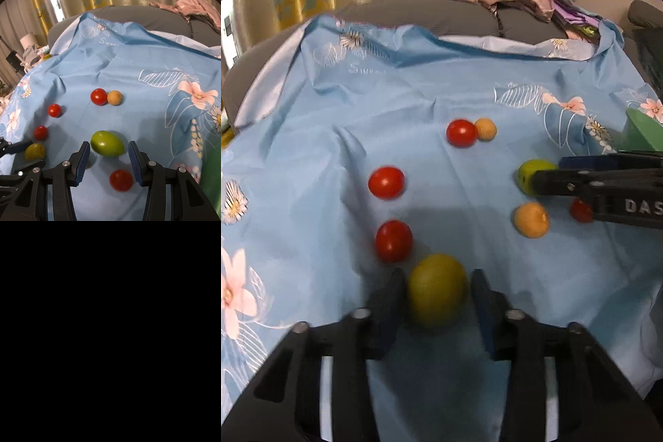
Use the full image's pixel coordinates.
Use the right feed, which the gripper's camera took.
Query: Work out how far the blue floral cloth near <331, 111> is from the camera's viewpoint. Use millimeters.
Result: Roughly 248mm.
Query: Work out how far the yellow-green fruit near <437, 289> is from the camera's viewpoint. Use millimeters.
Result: Roughly 99mm.
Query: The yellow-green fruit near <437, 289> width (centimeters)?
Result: The yellow-green fruit near <437, 289>: about 3.3cm.
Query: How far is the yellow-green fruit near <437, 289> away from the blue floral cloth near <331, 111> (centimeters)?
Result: Around 29.6cm.
